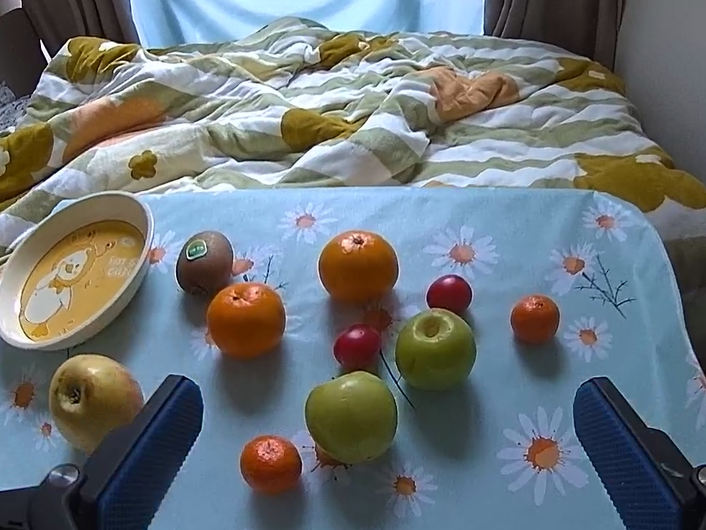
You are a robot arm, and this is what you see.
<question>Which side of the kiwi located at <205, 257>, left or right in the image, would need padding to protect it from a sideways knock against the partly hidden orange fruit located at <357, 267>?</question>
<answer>right</answer>
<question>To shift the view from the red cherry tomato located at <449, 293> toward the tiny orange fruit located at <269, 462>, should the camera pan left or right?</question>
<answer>left</answer>
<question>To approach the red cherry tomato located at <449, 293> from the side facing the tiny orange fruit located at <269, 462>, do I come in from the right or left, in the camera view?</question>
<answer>left</answer>
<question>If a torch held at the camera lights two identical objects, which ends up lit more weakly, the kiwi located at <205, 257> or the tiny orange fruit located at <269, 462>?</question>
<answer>the kiwi</answer>
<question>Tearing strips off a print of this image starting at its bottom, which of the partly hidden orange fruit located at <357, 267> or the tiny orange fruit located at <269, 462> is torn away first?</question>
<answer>the tiny orange fruit</answer>
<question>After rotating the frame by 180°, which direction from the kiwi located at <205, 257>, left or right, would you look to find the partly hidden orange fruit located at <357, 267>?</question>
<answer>left</answer>
